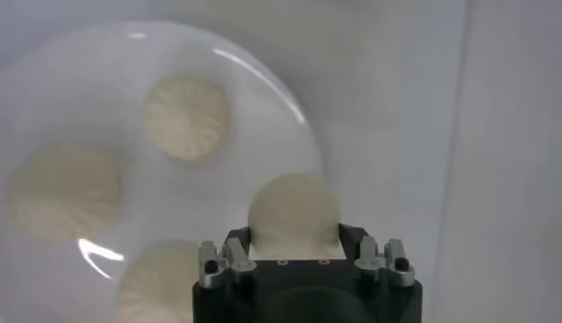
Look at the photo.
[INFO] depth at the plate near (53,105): 24.3 cm
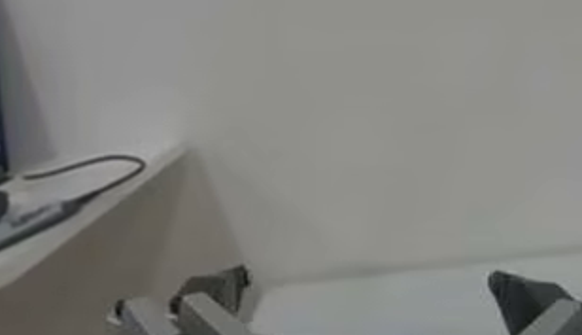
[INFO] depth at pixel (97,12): 78.4 cm
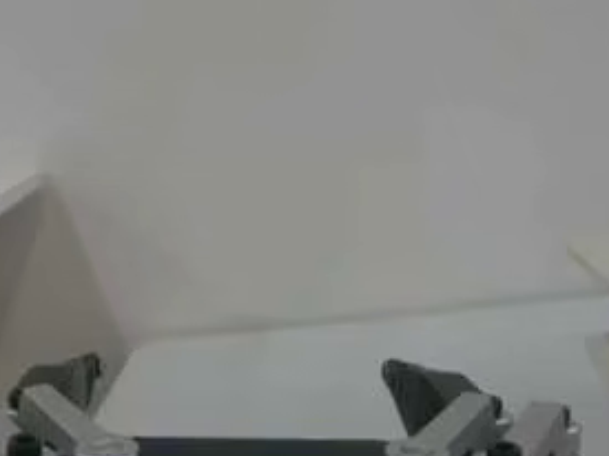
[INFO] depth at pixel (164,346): 77.0 cm
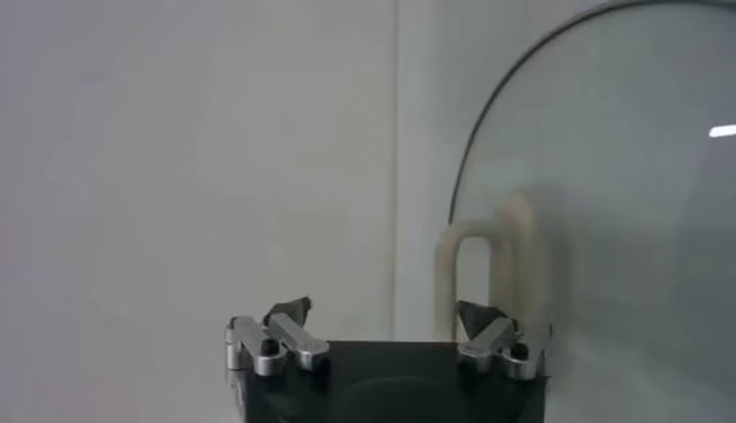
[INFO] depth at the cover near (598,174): 18.5 cm
